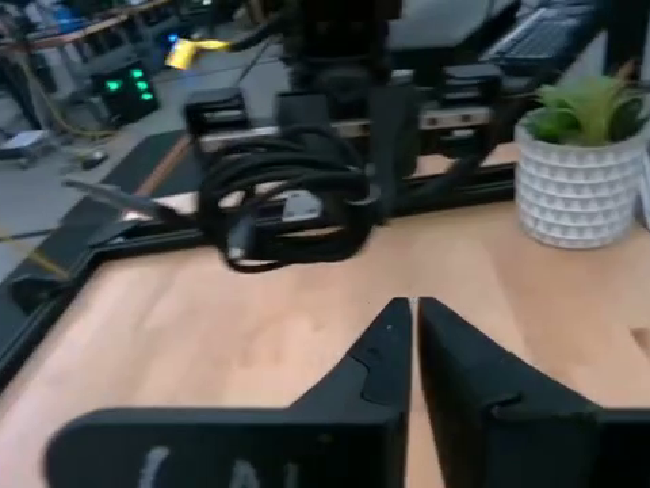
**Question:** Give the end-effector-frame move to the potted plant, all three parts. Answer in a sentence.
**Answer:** Go 20.6 cm right, 0.6 cm up and 37.1 cm forward.

